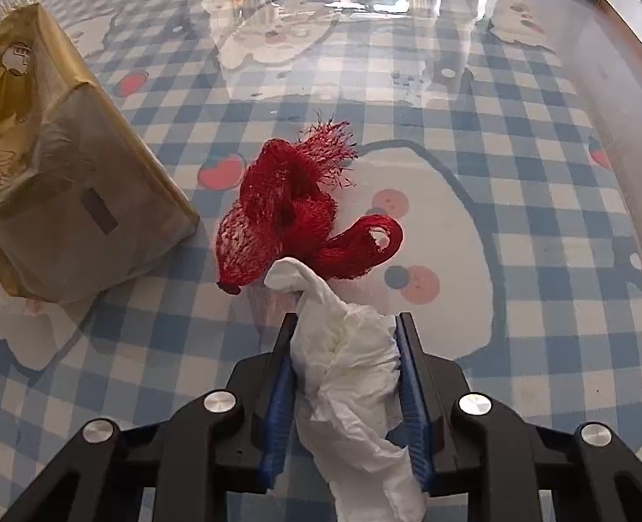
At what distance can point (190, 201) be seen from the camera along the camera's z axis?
17.5cm

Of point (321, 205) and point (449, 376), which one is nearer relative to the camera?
point (449, 376)

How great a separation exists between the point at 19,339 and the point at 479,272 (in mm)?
203

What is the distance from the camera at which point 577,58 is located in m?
0.995

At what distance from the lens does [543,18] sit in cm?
111.8

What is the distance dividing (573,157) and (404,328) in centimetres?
14.3

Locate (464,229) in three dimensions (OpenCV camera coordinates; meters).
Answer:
(0.058, -0.012, 0.158)

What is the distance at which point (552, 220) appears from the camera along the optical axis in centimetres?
15.6

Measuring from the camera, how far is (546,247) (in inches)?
5.91

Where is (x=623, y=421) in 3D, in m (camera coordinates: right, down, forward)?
(0.111, 0.064, 0.112)

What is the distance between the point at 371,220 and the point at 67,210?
93mm

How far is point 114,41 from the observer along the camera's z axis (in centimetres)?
26.4

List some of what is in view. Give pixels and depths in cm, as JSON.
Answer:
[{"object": "yellow tissue pack", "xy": [66, 187], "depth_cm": 9.9}, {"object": "crumpled white tissue", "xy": [362, 405], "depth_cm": 9.1}]

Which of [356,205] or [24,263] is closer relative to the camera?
[24,263]

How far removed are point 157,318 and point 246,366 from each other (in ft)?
0.238

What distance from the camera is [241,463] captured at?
2.56 inches

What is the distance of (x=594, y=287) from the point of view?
0.139m

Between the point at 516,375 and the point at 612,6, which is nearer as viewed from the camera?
the point at 516,375
